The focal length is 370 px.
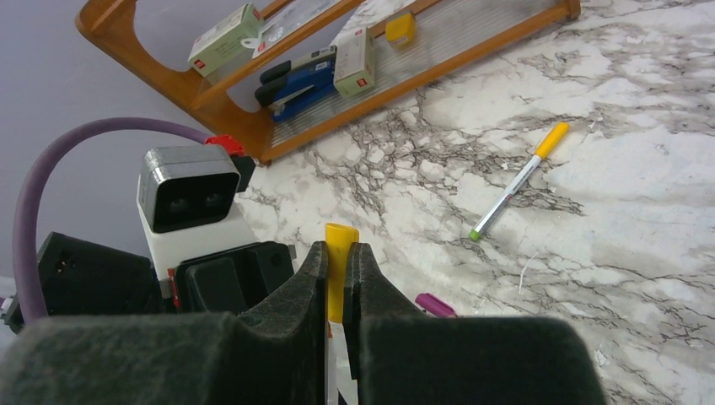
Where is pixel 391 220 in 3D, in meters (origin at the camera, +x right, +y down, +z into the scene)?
(0.036, 0.018, 0.425)

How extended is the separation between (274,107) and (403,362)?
0.66 metres

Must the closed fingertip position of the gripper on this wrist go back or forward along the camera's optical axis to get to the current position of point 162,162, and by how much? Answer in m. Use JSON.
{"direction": "forward", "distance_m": 0.019}

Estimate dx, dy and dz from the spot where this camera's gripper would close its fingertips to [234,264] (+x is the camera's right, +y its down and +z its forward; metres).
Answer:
(-0.060, 0.013, 0.045)

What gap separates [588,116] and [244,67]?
39.7 cm

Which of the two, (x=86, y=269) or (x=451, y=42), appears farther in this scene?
(x=451, y=42)

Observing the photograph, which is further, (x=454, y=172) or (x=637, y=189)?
(x=454, y=172)

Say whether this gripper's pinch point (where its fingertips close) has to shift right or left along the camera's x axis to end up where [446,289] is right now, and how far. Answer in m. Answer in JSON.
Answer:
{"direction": "right", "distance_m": 0.089}

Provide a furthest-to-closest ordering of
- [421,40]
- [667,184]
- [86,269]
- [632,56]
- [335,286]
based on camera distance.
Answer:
[421,40], [632,56], [667,184], [86,269], [335,286]

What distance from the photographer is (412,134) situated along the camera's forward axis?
1.552 feet

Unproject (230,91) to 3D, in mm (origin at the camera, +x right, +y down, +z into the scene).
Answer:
(-212, -186, 596)

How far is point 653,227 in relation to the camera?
282 mm

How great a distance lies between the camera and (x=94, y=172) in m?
0.58

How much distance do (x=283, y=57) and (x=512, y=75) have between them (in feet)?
1.31

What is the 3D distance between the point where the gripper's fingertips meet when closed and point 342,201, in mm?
336

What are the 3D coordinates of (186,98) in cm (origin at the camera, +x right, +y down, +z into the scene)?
(-24.2, -14.9, 50.7)

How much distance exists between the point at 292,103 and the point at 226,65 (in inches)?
5.46

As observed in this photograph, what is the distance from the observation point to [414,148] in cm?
46.0

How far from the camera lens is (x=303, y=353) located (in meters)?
0.05

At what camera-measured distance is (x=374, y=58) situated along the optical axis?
574mm

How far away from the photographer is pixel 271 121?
25.94 inches

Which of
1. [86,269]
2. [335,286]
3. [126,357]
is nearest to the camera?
[126,357]

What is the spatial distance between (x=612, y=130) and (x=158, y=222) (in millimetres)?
376

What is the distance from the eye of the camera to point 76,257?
0.21 meters

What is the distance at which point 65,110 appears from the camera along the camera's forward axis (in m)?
0.53

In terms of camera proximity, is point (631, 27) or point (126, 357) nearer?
point (126, 357)

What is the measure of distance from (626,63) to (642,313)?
247 millimetres
